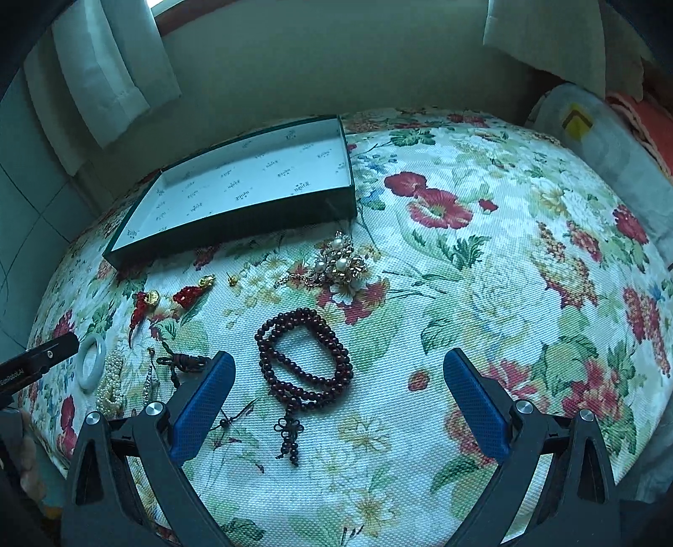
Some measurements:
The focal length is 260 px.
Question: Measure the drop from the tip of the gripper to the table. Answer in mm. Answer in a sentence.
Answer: The fingertips are 28 mm off the table.

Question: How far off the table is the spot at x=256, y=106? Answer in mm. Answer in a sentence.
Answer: The spot at x=256, y=106 is 29 mm above the table.

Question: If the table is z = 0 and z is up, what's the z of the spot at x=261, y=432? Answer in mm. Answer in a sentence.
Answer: Relative to the table, the height of the spot at x=261, y=432 is 0 mm.

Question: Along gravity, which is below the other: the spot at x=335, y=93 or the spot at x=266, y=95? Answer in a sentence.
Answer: Of the spot at x=335, y=93 and the spot at x=266, y=95, the spot at x=335, y=93 is lower.

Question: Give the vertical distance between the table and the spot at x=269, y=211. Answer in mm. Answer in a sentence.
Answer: The spot at x=269, y=211 is 25 mm above the table.

